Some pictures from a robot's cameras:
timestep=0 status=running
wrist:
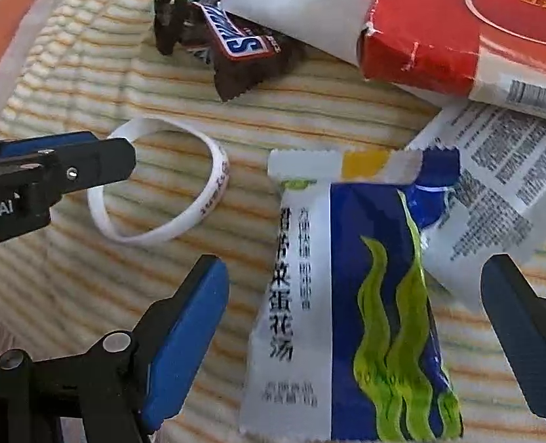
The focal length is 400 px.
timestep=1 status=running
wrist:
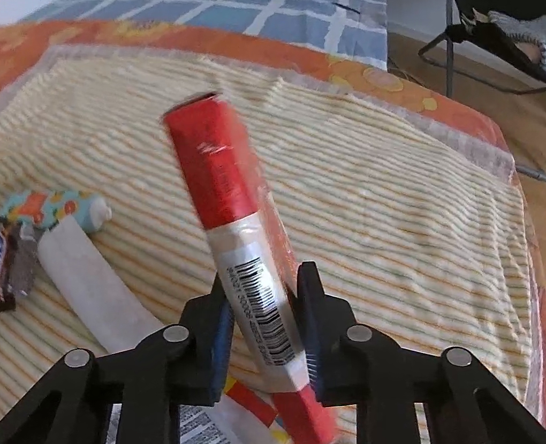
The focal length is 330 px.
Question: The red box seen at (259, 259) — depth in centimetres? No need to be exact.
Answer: approx. 9 centimetres

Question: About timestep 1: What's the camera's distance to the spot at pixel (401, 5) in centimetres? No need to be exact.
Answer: approx. 126 centimetres

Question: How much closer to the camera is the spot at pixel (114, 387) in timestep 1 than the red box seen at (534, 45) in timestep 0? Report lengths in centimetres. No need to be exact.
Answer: 3 centimetres

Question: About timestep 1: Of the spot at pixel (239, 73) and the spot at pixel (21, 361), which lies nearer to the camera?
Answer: the spot at pixel (21, 361)

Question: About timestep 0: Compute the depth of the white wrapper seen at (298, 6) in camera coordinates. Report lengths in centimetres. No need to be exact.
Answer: approx. 16 centimetres

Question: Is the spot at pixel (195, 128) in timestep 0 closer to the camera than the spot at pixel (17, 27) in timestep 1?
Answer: yes

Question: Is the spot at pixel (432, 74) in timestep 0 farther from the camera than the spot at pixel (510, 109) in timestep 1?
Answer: no

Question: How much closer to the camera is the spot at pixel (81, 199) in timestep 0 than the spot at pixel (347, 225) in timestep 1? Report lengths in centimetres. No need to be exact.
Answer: 5 centimetres

